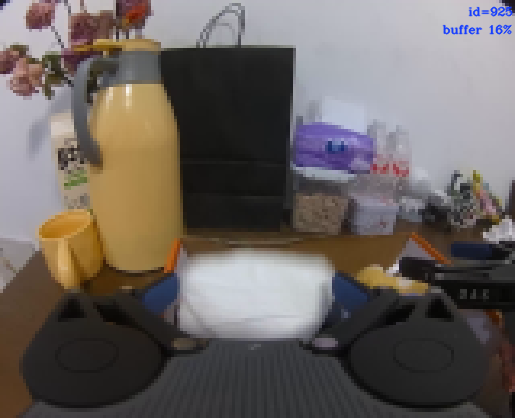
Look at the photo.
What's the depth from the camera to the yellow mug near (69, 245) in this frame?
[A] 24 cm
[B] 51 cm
[A] 24 cm
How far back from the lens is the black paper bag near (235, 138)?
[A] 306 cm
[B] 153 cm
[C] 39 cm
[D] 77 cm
[C] 39 cm
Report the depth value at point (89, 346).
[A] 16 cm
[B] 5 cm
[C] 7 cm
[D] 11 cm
[B] 5 cm
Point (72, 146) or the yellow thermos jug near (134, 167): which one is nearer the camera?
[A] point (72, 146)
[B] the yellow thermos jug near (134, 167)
[B] the yellow thermos jug near (134, 167)
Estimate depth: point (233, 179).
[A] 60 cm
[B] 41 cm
[B] 41 cm
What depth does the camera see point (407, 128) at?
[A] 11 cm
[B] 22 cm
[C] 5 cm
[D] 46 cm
[D] 46 cm
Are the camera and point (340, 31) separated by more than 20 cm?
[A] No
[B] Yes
[B] Yes
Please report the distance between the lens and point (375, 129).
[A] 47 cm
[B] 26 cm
[A] 47 cm
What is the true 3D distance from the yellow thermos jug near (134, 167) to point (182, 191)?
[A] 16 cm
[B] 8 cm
[A] 16 cm
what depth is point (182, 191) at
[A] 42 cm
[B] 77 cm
[A] 42 cm
